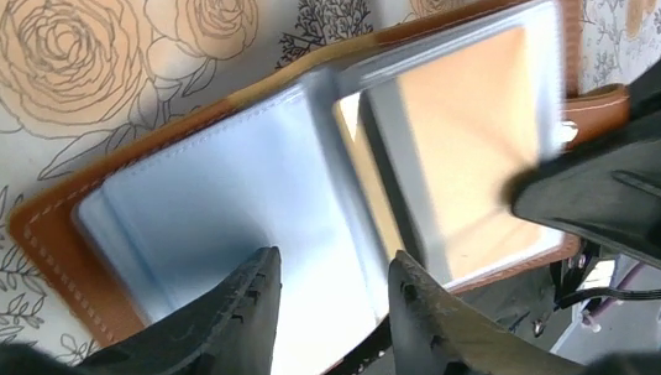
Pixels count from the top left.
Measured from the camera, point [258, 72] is 15.7cm away.
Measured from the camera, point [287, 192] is 14.8cm away.
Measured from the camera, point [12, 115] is 11.4cm away.
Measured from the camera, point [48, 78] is 11.7cm away.
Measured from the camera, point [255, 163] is 14.0cm away.
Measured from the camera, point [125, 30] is 12.8cm away.
